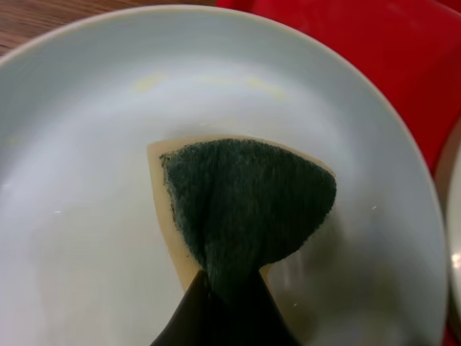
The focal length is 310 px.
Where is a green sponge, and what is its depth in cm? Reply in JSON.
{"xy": [252, 193], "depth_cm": 10.4}
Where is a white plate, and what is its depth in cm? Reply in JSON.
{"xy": [143, 76], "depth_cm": 12.0}
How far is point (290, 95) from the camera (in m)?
0.128
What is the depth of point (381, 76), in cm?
14.6
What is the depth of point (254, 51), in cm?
12.3
